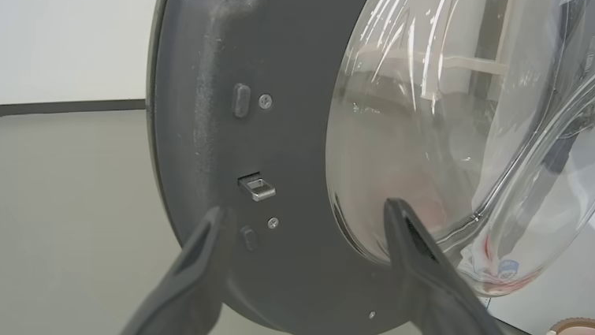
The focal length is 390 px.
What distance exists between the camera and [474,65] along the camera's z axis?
0.667ft

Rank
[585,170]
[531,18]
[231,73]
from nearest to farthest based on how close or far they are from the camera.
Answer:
[231,73] < [531,18] < [585,170]

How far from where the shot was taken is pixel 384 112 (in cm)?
20.4

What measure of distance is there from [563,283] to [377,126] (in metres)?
0.491

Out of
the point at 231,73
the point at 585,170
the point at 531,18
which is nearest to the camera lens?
the point at 231,73

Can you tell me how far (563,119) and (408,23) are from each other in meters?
0.124

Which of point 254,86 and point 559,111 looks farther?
point 559,111

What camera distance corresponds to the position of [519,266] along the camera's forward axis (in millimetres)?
272

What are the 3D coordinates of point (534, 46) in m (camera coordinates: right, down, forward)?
(0.141, -0.072, 0.214)

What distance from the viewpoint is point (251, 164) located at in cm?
18.7

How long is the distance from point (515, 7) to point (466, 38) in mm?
40

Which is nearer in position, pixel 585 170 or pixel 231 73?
pixel 231 73

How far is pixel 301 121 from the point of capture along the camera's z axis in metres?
0.195

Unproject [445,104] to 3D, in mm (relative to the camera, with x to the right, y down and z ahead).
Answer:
(81, -35, 204)

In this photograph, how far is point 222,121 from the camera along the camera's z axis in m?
0.170

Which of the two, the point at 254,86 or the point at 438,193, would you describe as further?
the point at 438,193

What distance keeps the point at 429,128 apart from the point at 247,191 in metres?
0.104

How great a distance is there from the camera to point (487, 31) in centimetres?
20.2

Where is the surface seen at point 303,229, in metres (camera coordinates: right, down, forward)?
(0.004, 0.036, 0.226)

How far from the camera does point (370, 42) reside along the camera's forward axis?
0.194 m

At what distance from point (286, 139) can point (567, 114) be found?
180 millimetres

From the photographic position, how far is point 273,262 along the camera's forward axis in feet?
0.731

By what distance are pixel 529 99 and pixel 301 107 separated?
0.141m
